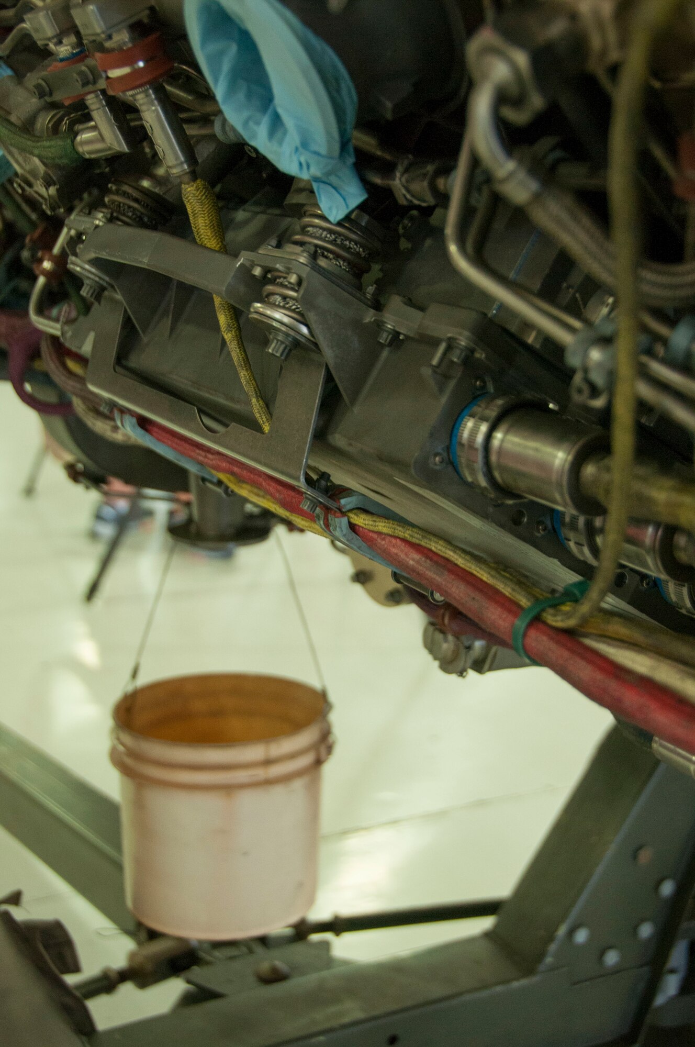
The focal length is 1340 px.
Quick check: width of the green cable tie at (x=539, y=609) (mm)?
8 mm
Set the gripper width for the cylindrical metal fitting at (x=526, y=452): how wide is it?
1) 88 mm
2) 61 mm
2
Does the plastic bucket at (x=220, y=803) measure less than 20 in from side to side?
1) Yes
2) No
1
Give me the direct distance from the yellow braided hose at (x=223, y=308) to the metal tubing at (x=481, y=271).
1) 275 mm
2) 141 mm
1
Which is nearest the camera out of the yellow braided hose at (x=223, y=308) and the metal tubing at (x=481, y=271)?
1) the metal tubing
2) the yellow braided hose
1
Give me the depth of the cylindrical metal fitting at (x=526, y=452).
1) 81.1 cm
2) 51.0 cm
1
